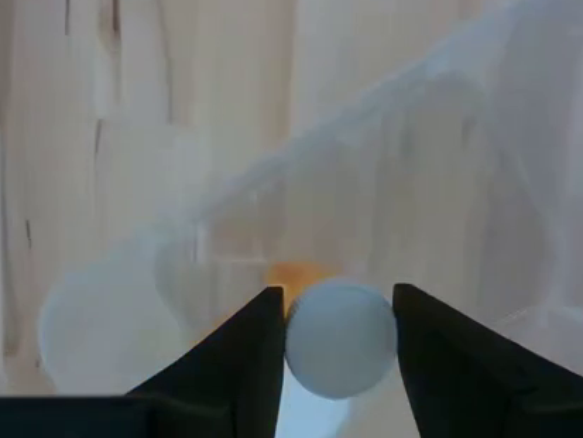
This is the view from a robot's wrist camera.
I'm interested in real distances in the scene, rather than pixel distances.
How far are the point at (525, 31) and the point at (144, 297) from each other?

approx. 21.6 cm

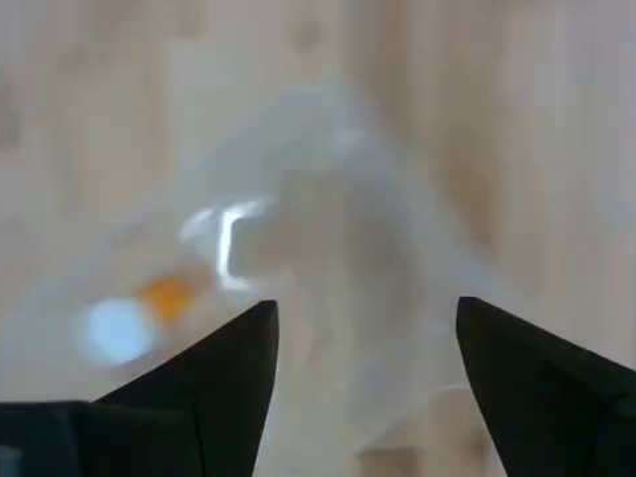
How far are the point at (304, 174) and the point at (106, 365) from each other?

approx. 14.8 cm

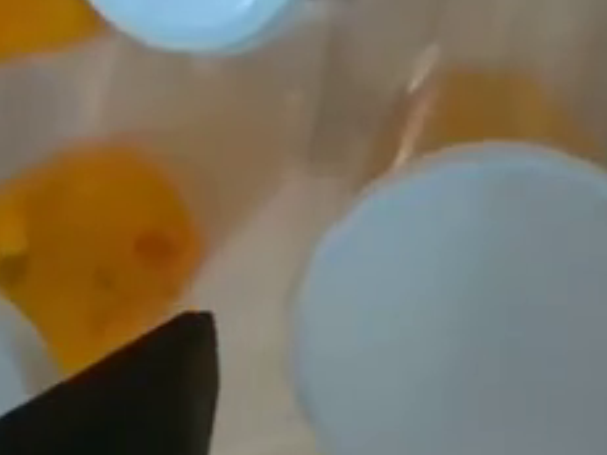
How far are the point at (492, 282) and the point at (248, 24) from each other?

approx. 3.5 cm

